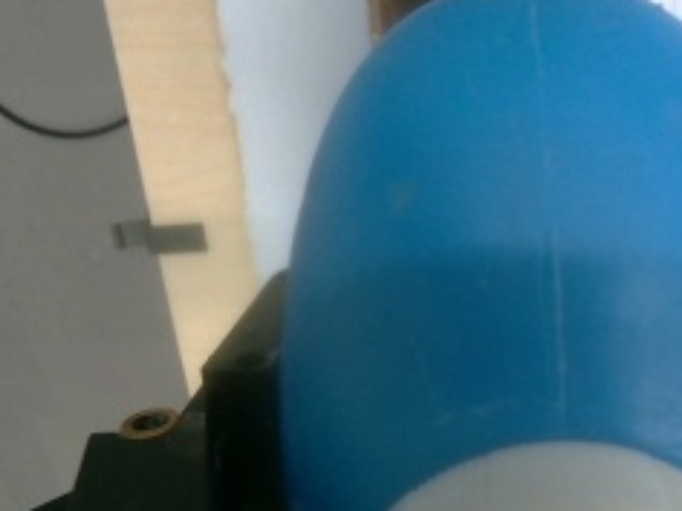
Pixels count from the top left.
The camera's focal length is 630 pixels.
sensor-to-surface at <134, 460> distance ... 0.070 m
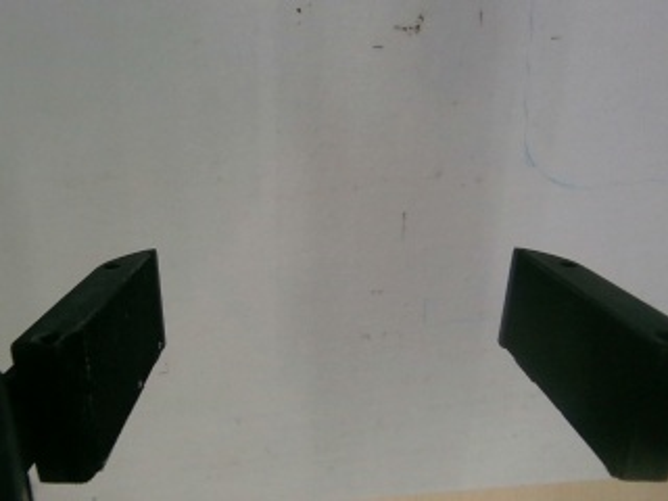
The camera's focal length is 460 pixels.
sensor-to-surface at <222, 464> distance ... 0.266 m
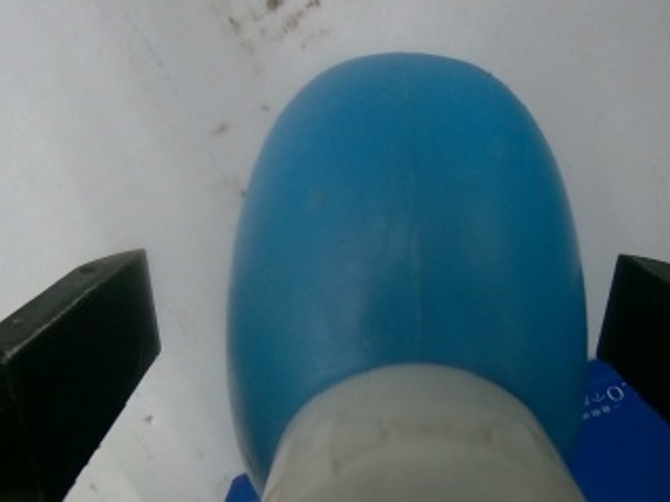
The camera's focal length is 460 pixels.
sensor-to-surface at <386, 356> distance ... 0.050 m
